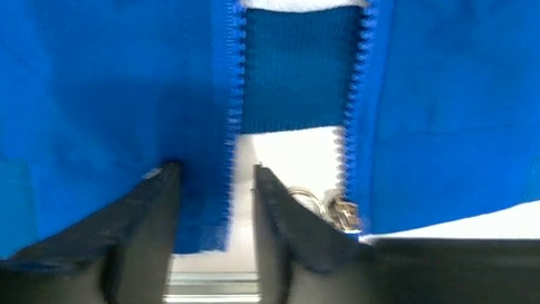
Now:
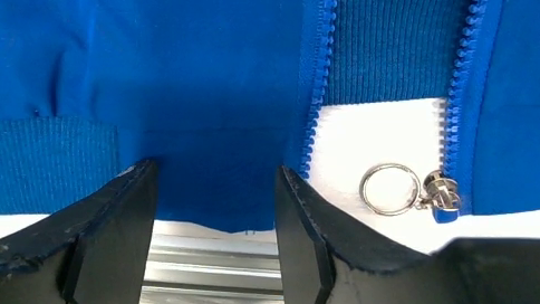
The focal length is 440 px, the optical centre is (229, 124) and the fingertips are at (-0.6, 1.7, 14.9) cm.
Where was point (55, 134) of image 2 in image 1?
out of view
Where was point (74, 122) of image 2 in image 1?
out of view
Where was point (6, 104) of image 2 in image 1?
out of view
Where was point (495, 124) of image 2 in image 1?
[389, 151]
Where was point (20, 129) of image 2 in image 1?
out of view
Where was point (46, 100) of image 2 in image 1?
out of view
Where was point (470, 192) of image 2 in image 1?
[369, 214]
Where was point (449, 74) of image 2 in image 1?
[344, 105]
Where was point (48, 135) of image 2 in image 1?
out of view
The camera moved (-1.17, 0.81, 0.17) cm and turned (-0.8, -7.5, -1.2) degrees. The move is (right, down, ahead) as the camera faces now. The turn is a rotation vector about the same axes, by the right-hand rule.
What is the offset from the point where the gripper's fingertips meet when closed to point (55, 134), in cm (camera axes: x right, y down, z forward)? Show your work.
Same point in image 1: out of view, so can't triangulate
Estimated depth ≈ 14.7 cm
Right of the camera = (x - centre x) · depth / focal length = (55 - 229) · 14.7 / 440 = -5.8 cm
Down from the camera = (y - centre y) · depth / focal length = (134 - 124) · 14.7 / 440 = 0.3 cm
From the fingertips = (right, down, depth) - fingertips = (-5.8, 0.3, 14.7) - (-0.6, 1.7, 14.9) = (-5.2, -1.4, -0.2) cm
Between the fingers? no
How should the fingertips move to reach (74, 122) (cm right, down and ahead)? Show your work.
Same point in image 1: out of view, so can't triangulate
Estimated depth ≈ 14.5 cm
Right of the camera = (x - centre x) · depth / focal length = (74 - 229) · 14.5 / 440 = -5.1 cm
Down from the camera = (y - centre y) · depth / focal length = (122 - 124) · 14.5 / 440 = -0.1 cm
From the fingertips = (right, down, depth) - fingertips = (-5.1, -0.1, 14.5) - (-0.6, 1.7, 14.9) = (-4.5, -1.8, -0.4) cm
Between the fingers? maybe
